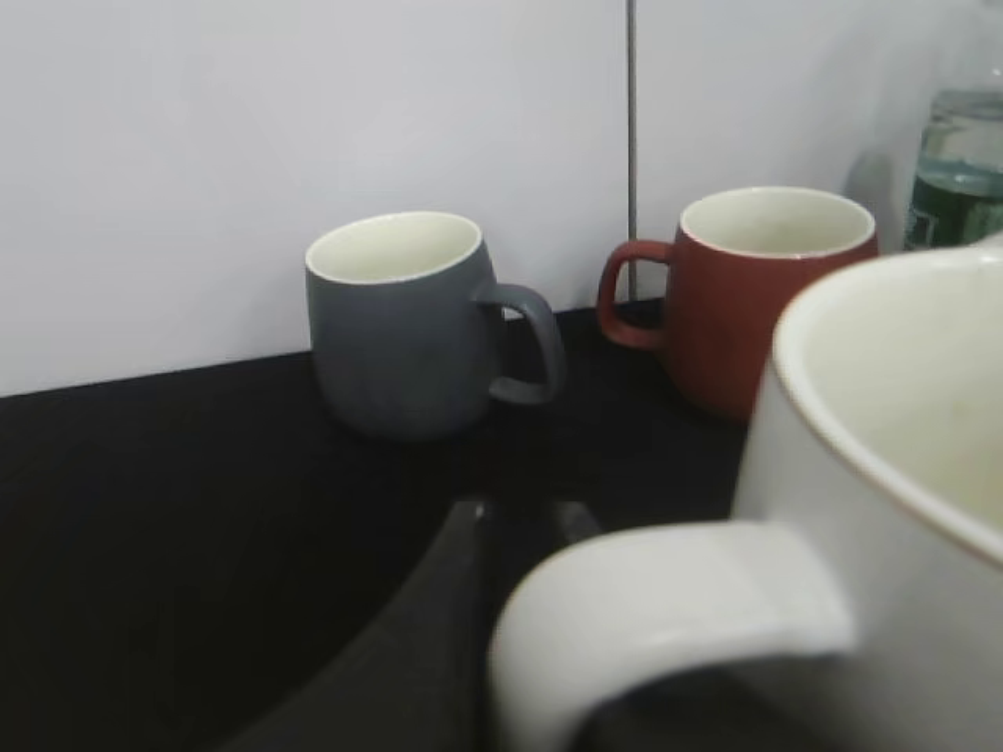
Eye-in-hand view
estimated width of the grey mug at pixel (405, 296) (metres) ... 0.097
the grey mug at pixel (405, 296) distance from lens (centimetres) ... 30.7
